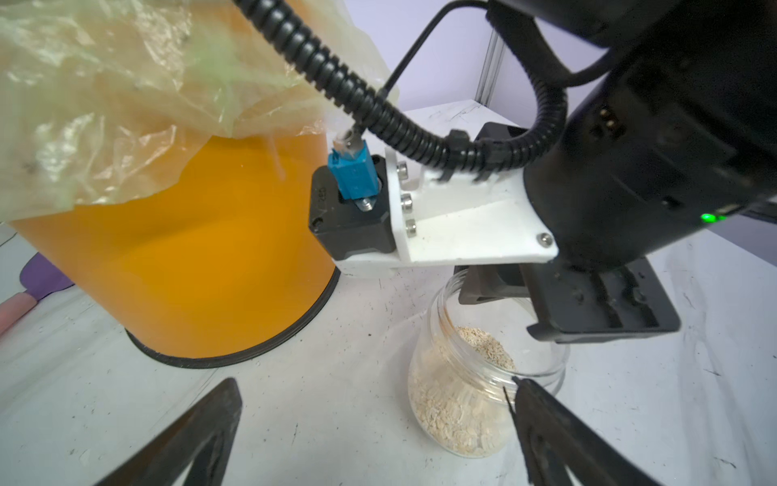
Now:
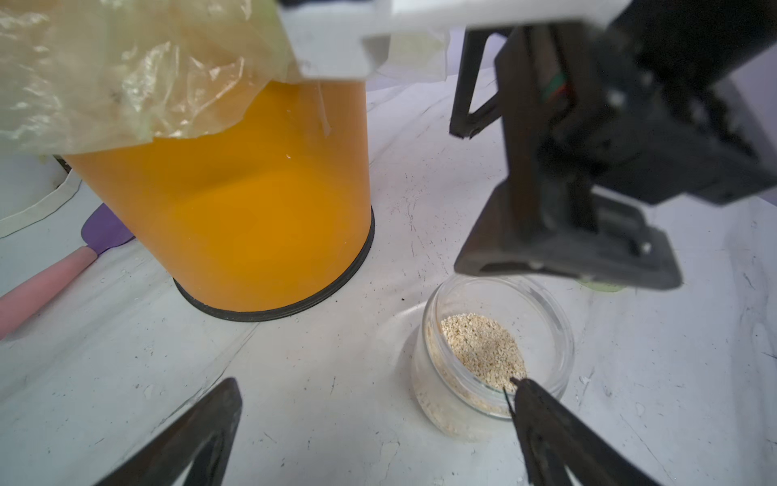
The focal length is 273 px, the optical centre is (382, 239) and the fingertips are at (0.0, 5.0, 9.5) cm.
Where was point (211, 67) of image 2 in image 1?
[140, 134]
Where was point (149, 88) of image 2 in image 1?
[69, 158]
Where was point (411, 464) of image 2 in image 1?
out of view
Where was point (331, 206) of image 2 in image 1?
[289, 247]
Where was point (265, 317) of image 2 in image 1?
[223, 362]
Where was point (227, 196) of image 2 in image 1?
[174, 244]
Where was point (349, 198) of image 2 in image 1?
[311, 236]
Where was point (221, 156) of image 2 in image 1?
[165, 206]
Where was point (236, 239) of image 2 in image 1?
[187, 285]
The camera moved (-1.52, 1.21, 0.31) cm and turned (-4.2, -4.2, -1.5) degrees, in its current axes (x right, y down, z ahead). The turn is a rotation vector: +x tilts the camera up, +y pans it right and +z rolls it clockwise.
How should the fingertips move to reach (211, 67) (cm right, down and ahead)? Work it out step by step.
Match in image 1: (140, 134)
Lens distortion: small
Without the rotation = (140, 134) rotated by (4.2, 4.2, 1.5) degrees = (170, 111)
Disparity in y = 111 - 67 = 44 px
Pixels from centre = 111 - 239 = -128 px
Depth = (focal length · move down - pixels from centre · move ahead) / disparity = (273 · 1.21 - (-128) · 0.31) / 44 = (330.33 - (-39.68)) / 44 = 370.01 / 44 = 8.4 cm
Right of the camera ≈ -5.3 cm
Down from the camera ≈ -5.0 cm
Offset = (right, down, depth) - fingertips = (-5.3, -5.0, 8.4) - (0.0, 5.0, 9.5) = (-5.3, -10.0, -1.1) cm
Would closing now pinch that exact spot? no
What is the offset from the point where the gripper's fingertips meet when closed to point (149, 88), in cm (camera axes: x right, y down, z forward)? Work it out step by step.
Match in image 1: (69, 158)
Lens distortion: small
Without the rotation = (69, 158) rotated by (4.2, 4.2, 1.5) degrees = (107, 135)
Disparity in y = 135 - 88 = 47 px
Pixels from centre = 135 - 239 = -104 px
Depth = (focal length · move down - pixels from centre · move ahead) / disparity = (273 · 1.21 - (-104) · 0.31) / 47 = (330.33 - (-32.24)) / 47 = 362.57 / 47 = 7.7 cm
Right of the camera ≈ -6.6 cm
Down from the camera ≈ -4.0 cm
Offset = (right, down, depth) - fingertips = (-6.6, -4.0, 7.7) - (0.0, 5.0, 9.5) = (-6.6, -9.0, -1.8) cm
Would closing now pinch that exact spot? no
